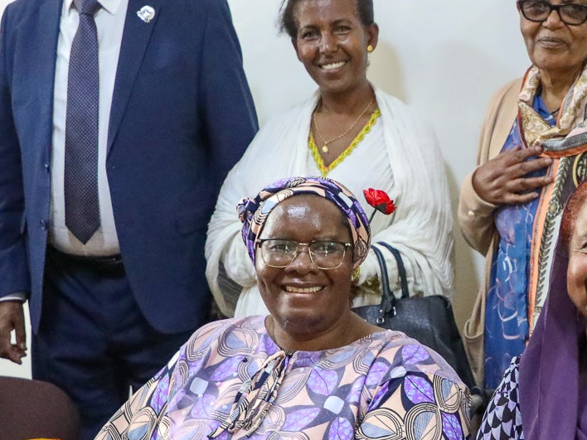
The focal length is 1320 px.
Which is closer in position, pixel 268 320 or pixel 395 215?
pixel 268 320

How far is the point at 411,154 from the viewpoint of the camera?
11.3ft

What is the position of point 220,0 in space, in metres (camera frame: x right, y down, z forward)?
(-0.20, -0.62, 3.79)

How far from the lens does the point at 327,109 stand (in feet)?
11.9

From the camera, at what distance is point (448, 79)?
4135 millimetres

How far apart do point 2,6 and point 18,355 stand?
1825 millimetres

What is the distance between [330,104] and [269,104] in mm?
988

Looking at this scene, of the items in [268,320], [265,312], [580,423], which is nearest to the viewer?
[580,423]

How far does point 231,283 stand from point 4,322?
69 centimetres

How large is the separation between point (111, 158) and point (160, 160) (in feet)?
0.42

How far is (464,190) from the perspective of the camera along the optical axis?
3419mm

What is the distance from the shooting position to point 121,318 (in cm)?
375

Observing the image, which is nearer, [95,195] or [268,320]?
[268,320]

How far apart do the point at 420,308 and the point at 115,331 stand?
0.98 meters

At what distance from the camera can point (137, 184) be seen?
3.66 metres

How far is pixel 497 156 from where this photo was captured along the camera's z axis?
3.33 meters

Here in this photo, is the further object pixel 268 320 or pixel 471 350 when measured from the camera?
pixel 471 350

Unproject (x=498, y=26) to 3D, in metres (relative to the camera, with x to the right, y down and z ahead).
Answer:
(0.62, -0.59, 4.00)

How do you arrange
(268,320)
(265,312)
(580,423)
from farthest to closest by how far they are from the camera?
(265,312) > (268,320) > (580,423)

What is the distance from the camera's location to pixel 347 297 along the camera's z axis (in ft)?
8.70

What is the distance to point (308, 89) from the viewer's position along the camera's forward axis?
4501 millimetres

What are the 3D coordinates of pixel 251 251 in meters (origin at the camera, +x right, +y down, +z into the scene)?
(-0.08, 0.06, 2.70)

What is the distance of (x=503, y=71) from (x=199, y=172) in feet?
3.20
